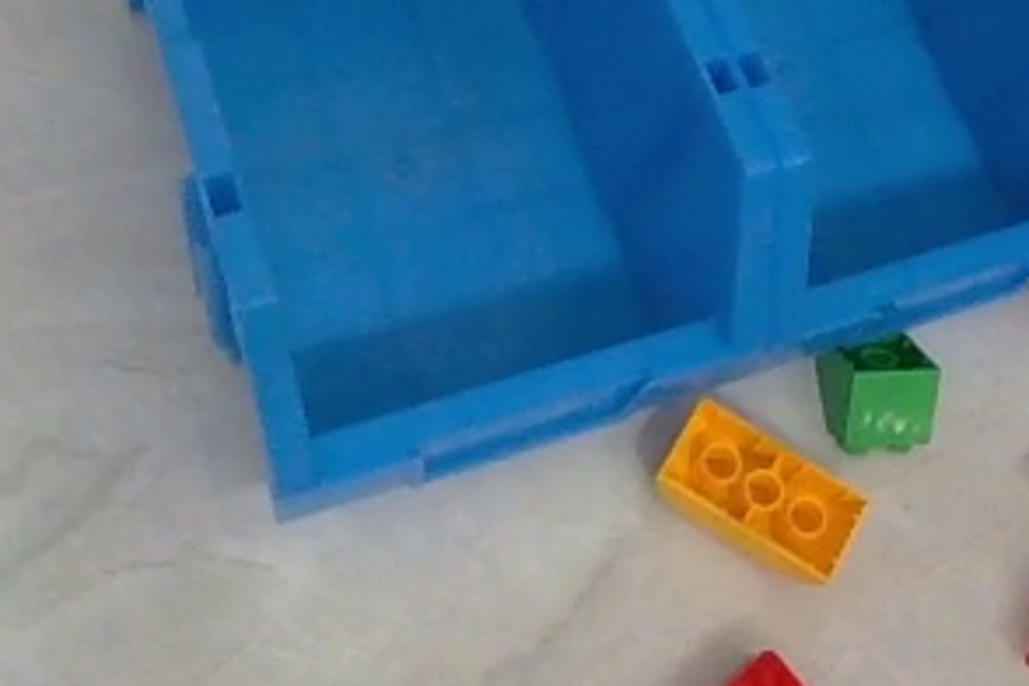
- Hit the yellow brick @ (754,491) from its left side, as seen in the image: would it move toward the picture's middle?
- no
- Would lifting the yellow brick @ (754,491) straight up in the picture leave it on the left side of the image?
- no
